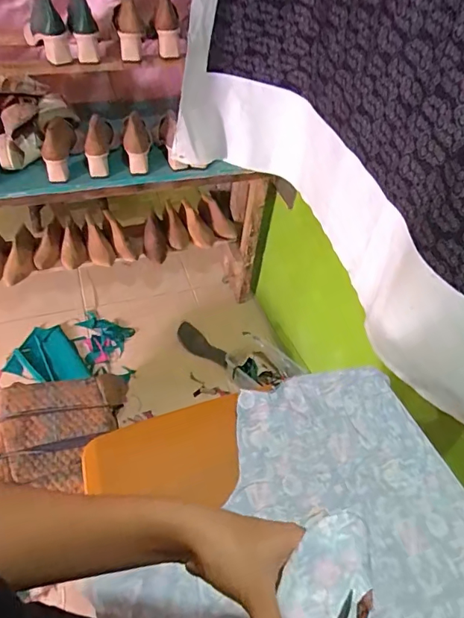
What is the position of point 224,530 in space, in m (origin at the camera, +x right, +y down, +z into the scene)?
(-0.006, 0.155, 0.337)

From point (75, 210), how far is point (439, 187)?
169.0 cm

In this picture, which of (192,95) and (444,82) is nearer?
(444,82)

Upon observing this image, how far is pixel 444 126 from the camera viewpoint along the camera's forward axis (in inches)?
28.27

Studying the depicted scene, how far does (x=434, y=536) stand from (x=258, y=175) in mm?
1040

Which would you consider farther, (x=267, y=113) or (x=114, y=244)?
(x=114, y=244)

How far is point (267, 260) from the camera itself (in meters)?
1.634

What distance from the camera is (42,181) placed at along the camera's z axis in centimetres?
118.9

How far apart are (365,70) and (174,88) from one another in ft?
2.168

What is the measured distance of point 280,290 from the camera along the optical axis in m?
1.679

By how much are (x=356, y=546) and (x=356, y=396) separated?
0.396 metres

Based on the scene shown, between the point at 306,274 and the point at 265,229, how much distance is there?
0.678 ft

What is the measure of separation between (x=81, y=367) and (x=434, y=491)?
3.913 feet

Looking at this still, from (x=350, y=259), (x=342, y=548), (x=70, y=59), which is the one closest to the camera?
(x=342, y=548)

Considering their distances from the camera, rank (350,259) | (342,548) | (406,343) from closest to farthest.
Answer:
(342,548) < (406,343) < (350,259)

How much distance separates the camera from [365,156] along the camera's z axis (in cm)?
97.8

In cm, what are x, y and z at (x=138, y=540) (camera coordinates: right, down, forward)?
(-6.5, 16.2, 33.6)

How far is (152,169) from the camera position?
1.243 meters

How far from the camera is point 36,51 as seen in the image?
113.9 centimetres

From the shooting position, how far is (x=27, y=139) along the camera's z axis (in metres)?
1.166

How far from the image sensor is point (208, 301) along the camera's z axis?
5.904 feet

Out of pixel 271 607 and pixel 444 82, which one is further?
pixel 444 82

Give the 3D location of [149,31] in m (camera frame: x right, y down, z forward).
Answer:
(-0.203, -0.685, 1.141)
